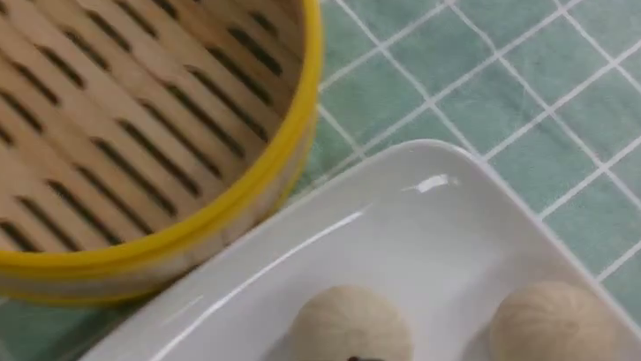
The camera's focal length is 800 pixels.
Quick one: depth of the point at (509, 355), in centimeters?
33.0 cm.
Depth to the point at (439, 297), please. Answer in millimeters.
366 mm.
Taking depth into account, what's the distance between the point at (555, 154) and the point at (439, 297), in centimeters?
10.1 cm.
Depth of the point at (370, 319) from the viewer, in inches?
12.7 in.
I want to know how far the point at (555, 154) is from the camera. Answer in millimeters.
406 mm.
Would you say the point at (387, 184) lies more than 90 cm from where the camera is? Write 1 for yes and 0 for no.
0
